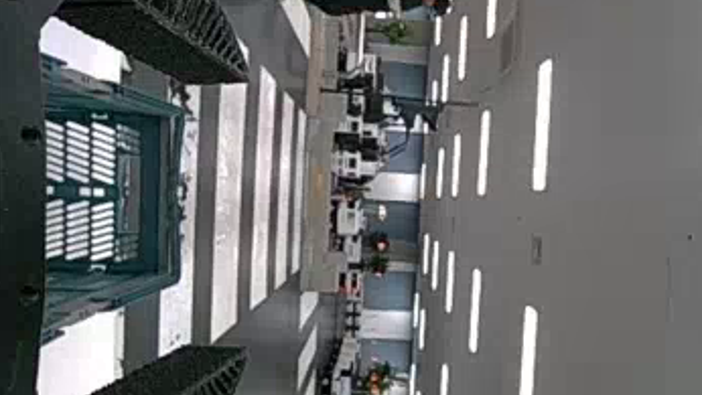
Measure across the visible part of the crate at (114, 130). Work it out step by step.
Physical size ≈ 19.8 cm
Opposite edges: (113, 84), (113, 308)
Size in the image = 308 − 84 = 224 px
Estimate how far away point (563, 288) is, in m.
3.69
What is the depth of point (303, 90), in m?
6.04
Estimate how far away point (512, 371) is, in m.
4.87
